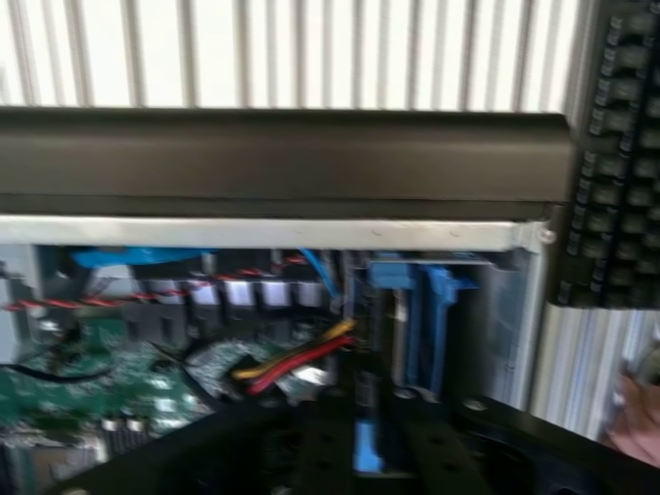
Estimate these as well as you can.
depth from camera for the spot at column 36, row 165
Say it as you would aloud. One hundred forty-one millimetres
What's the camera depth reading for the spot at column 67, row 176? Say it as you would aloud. One hundred forty-two millimetres
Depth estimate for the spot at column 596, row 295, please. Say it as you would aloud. Three hundred millimetres
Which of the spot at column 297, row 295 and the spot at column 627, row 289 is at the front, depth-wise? The spot at column 297, row 295
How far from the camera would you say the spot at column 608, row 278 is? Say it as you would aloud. Two hundred ninety-two millimetres
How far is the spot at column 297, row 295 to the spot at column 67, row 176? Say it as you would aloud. One hundred twenty-eight millimetres
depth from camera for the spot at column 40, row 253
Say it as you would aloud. One hundred sixty millimetres
